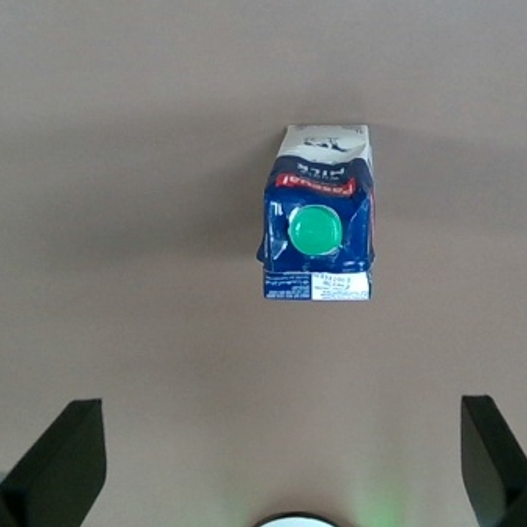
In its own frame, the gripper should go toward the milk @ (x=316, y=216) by 0.9 centimeters to the right and 1.5 centimeters up.
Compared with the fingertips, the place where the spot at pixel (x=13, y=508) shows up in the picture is lower.
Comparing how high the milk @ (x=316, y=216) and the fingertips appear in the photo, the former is higher.
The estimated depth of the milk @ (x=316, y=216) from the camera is 38.5 centimeters.
